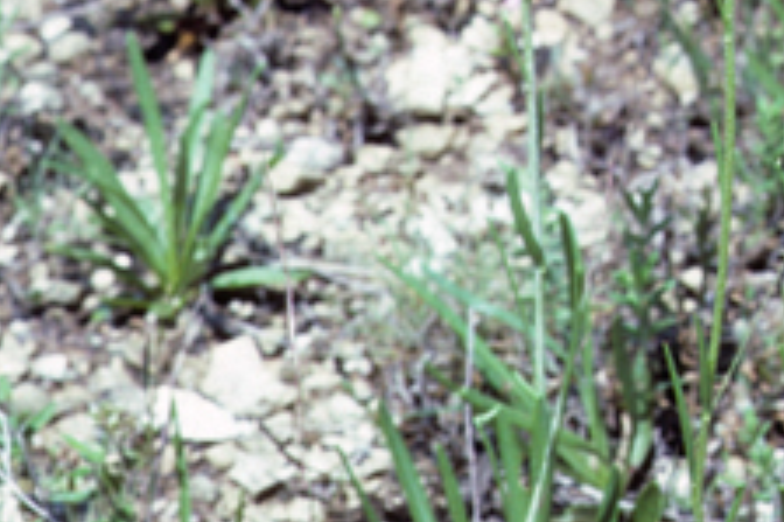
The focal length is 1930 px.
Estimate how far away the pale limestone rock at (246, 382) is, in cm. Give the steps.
Endpoints: (210, 347), (272, 411)
Physical span: about 12.2 cm
Apparent span = sqrt((272 - 210)^2 + (411 - 347)^2) = 89 px
Depth = focal length * physical span / apparent span = 1930 * 12.2 / 89 = 264.6 cm
